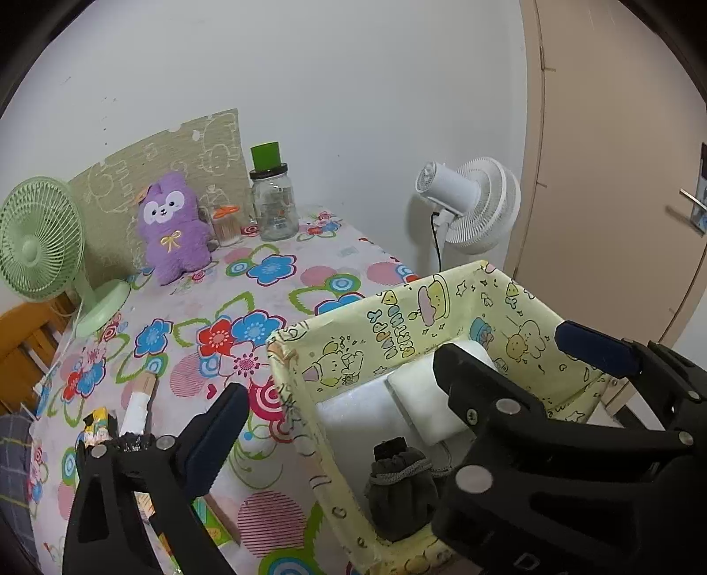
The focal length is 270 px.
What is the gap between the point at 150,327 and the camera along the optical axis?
333 millimetres

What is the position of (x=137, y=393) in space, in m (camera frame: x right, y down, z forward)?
(-0.247, 0.095, 0.222)

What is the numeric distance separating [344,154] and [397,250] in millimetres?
369

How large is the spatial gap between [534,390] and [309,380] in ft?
0.624

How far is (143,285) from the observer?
0.433m

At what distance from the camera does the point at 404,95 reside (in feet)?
1.849

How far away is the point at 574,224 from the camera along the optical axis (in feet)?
2.464

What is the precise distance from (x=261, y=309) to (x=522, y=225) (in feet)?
3.758

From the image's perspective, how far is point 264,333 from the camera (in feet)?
1.022

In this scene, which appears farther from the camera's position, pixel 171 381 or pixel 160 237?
pixel 160 237

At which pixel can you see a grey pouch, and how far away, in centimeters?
[400, 487], 14.2 centimeters

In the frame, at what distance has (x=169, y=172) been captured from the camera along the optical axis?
1.379ft

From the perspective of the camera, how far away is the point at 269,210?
1.505 feet

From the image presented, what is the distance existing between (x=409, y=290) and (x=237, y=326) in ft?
0.755

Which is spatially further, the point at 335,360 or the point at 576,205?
the point at 576,205

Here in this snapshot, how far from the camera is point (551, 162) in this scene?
0.735 meters

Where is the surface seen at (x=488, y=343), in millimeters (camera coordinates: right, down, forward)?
(124, 32, 235)

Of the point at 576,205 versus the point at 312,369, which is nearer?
the point at 312,369
